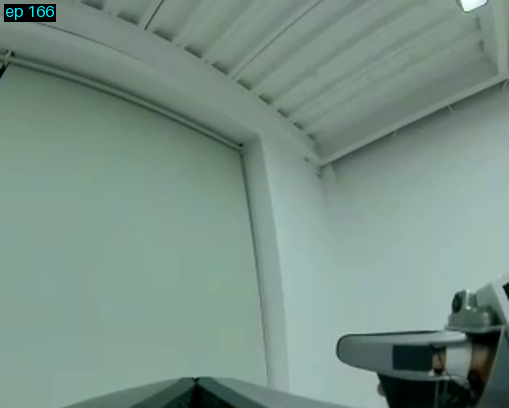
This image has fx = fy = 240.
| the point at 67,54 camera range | 0.97 m. |
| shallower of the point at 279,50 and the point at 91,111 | The point at 91,111. |
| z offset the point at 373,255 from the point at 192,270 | 0.88 m. |
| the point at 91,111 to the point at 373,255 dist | 2.32 m. |
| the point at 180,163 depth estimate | 1.42 m. |
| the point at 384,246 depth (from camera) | 2.04 m. |
